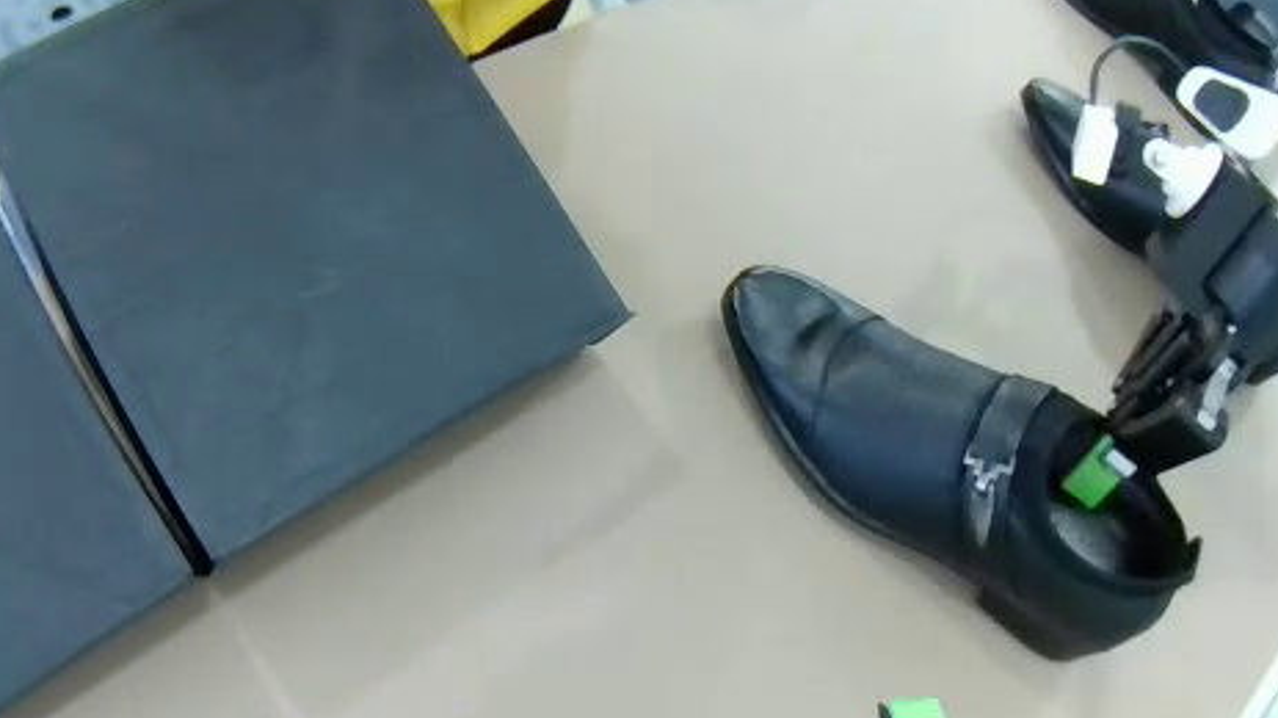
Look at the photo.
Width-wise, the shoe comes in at 9.9 cm.
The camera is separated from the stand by 40.4 cm.
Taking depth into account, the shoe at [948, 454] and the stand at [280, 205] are 32.0 cm apart.
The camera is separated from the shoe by 44.9 cm.
